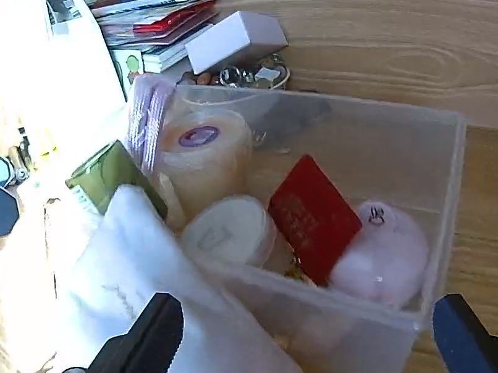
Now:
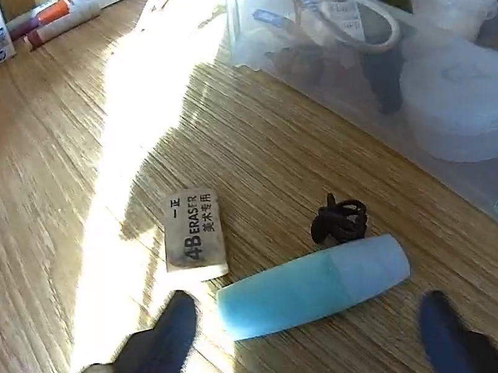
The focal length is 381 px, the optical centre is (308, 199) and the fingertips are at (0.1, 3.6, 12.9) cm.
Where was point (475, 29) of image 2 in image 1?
[227, 176]
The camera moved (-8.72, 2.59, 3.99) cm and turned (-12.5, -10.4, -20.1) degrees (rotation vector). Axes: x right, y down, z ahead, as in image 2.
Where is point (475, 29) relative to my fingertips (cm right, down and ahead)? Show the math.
Match in image 1: (227, 176)
Lens distortion: too large to triangulate
Depth by eye ≈ 19.3 cm
Right of the camera ≈ 9.8 cm
Down from the camera ≈ -10.1 cm
Offset = (right, down, depth) - fingertips = (9.8, -10.1, 19.3) - (0.1, 3.6, 12.9) = (9.7, -13.7, 6.4) cm
Would closing now pinch that exact spot? no
